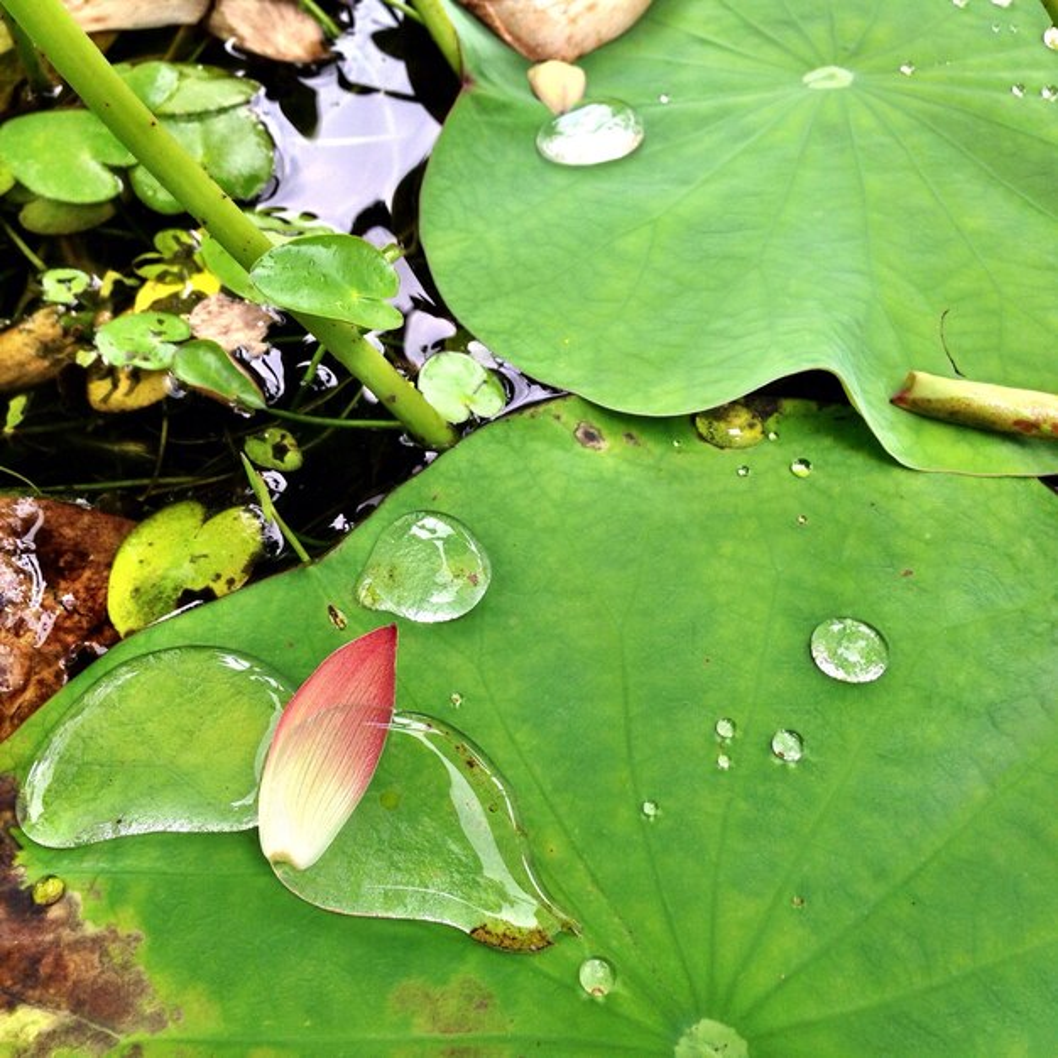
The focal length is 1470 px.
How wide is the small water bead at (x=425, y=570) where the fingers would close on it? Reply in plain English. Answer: Best guess: 3.3 cm.
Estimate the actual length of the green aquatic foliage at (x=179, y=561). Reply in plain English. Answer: Around 4.8 cm, longest side.
